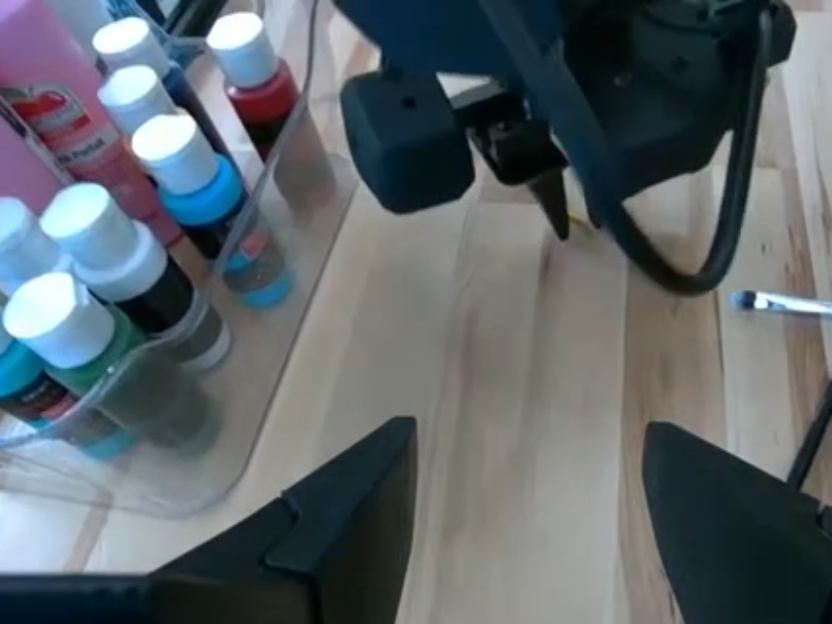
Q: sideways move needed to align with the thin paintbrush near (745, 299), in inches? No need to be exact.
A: My estimate is 4in right.
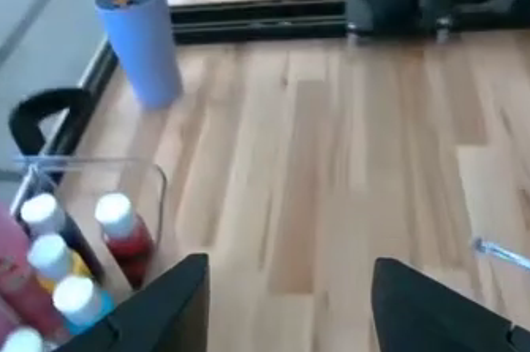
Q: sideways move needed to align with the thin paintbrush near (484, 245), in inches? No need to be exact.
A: My estimate is 7in right.
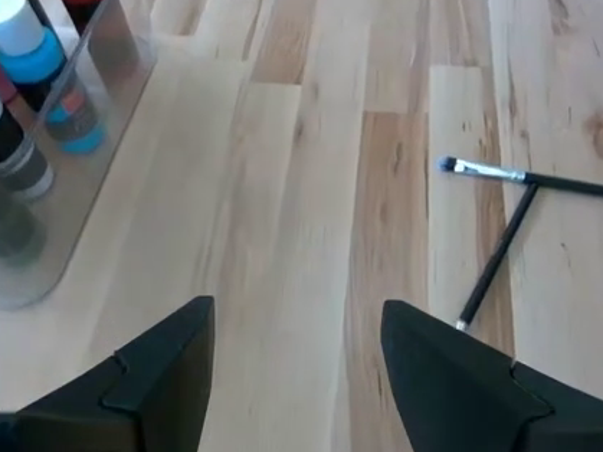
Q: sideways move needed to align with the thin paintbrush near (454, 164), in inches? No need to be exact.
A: My estimate is 4in right.
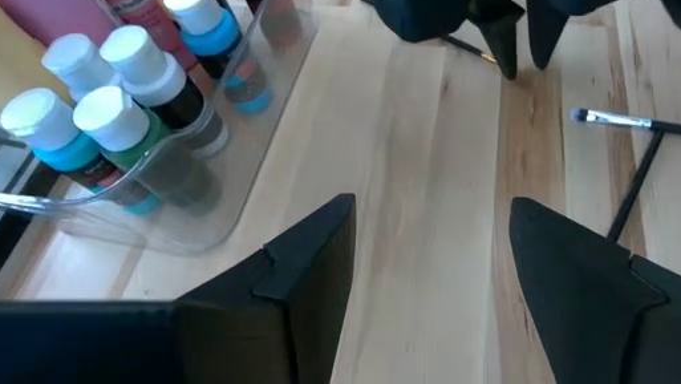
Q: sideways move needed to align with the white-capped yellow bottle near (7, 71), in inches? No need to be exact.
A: My estimate is 9in left.
